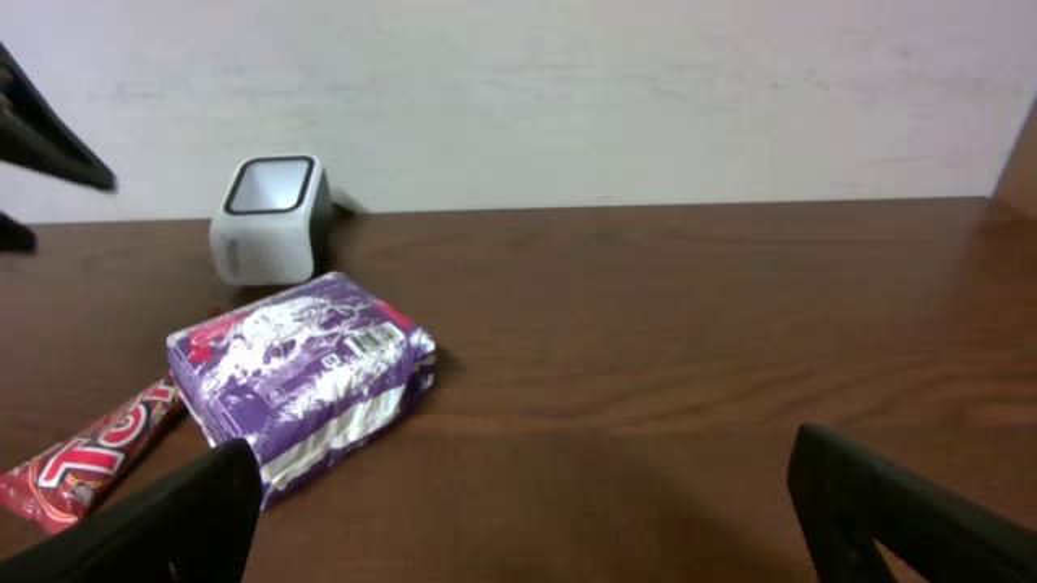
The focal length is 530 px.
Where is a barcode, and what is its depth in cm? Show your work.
Pixel: (373, 339)
Endpoints: (353, 347), (396, 329)
Span in the image = √((396 − 353)² + (347 − 329)²) = 47 px
True span ≈ 2.8 cm
Depth = focal length × true span ÷ span in the image = 530 × 2.8 ÷ 47 = 31.6 cm
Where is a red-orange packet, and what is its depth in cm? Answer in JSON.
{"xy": [55, 486], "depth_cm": 26.7}
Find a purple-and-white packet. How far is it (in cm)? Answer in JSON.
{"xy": [300, 371], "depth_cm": 28.1}
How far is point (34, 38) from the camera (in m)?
0.52
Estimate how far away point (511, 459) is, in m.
0.30
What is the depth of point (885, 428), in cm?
31.0
